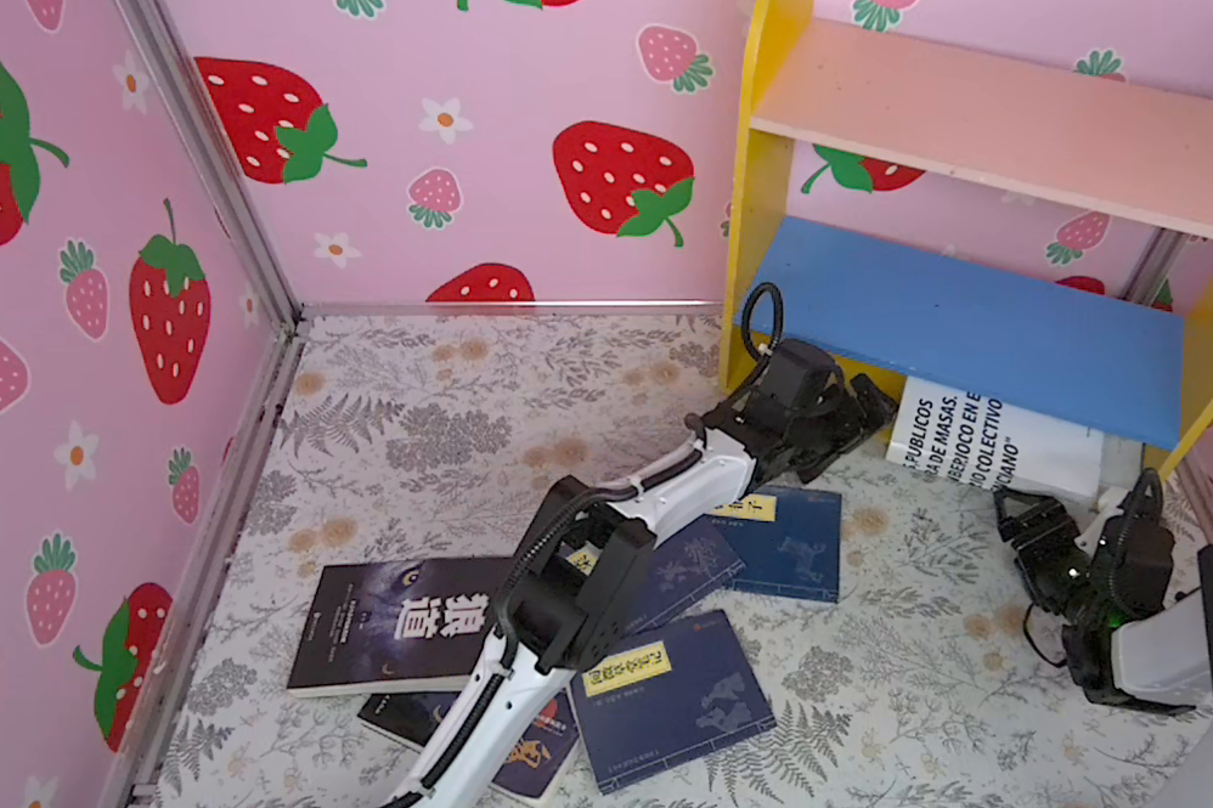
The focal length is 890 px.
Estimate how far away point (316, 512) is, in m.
1.036
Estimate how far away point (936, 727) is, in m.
0.877
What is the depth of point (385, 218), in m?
1.161
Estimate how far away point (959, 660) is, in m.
0.918
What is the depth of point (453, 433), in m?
1.112
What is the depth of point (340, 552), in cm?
100.4
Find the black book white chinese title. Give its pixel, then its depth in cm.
(373, 628), 91.6 cm
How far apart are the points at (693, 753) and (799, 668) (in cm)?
14.2
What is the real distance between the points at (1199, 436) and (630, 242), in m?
0.703
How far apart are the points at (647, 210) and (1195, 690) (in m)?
0.796
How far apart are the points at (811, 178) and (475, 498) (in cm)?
57.9
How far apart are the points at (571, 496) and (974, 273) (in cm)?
79.7
